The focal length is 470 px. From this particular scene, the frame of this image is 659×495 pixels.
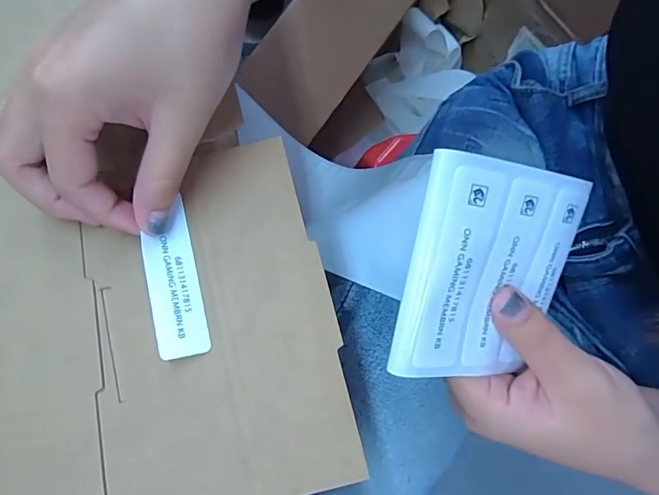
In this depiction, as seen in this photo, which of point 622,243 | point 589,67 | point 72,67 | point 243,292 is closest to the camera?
point 72,67

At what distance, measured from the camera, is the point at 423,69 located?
1.07 metres

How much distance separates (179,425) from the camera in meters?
0.19

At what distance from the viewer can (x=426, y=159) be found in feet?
1.12

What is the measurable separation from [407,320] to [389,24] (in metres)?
0.67

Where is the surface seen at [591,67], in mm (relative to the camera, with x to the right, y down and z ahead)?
(207, -144, 405)

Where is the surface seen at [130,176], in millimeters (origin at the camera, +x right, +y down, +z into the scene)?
(-96, -34, 215)

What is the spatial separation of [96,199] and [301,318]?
0.326ft

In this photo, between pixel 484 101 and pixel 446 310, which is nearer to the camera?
pixel 446 310

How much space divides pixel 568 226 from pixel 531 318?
4.2cm

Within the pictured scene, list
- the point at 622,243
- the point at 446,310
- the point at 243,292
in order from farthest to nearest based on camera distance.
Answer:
the point at 622,243
the point at 243,292
the point at 446,310

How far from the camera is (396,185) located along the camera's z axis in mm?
352

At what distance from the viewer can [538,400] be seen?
19.7 centimetres

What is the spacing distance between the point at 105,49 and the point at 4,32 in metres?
0.24

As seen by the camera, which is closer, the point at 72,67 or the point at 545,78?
the point at 72,67

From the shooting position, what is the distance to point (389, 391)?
0.864 ft

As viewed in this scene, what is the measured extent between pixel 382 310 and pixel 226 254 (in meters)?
0.12

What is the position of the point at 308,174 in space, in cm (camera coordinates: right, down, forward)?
(-2.8, -9.2, 59.4)

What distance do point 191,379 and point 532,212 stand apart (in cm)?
15.3

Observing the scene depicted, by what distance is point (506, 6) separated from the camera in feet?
2.95

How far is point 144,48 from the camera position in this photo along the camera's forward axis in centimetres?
15.8

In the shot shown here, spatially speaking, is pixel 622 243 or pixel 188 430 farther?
pixel 622 243

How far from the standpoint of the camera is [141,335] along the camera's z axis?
0.19m
